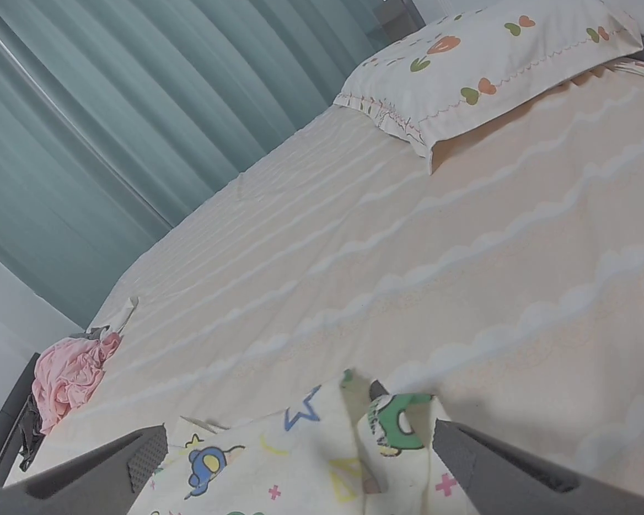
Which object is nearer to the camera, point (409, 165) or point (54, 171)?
point (409, 165)

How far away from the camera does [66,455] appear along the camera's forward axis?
336mm

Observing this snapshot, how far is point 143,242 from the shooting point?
5.433 feet

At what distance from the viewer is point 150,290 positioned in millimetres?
734

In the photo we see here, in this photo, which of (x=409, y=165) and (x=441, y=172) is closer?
(x=441, y=172)

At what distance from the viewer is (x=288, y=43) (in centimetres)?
120.0

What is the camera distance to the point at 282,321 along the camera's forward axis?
0.28 metres

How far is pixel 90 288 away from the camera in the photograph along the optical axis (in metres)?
1.82

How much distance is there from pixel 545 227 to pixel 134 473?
0.854 feet

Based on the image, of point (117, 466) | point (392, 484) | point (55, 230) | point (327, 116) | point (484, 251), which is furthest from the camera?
point (55, 230)

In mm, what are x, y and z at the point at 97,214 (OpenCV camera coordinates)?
(-1429, -311, 1513)

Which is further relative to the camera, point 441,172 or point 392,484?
point 441,172

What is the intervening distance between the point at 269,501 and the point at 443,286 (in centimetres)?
17.4

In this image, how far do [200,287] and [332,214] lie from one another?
27.5cm

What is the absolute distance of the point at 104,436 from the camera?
0.31 meters

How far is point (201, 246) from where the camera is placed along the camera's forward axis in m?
0.71

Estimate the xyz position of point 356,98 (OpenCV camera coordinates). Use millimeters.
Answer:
(100, -434, 740)

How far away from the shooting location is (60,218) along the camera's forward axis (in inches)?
58.26

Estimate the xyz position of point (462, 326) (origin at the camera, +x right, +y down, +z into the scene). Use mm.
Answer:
(89, 41, 167)

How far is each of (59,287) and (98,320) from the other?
1453 mm

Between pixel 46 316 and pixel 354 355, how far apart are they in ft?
9.75

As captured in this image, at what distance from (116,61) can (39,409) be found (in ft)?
5.18

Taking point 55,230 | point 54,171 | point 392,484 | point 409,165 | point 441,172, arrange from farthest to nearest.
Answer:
1. point 55,230
2. point 54,171
3. point 409,165
4. point 441,172
5. point 392,484
